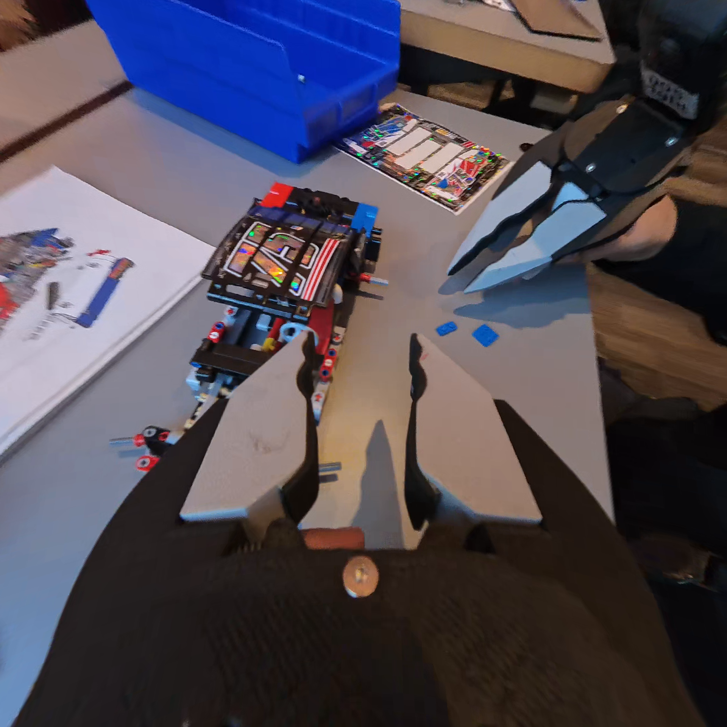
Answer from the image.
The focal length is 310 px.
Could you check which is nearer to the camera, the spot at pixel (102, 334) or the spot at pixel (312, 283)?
the spot at pixel (312, 283)
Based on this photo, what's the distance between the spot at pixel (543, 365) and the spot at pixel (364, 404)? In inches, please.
about 6.1 in
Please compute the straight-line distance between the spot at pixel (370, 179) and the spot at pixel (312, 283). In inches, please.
about 9.6 in
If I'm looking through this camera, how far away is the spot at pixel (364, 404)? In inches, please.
about 8.6 in
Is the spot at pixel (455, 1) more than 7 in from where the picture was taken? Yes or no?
yes
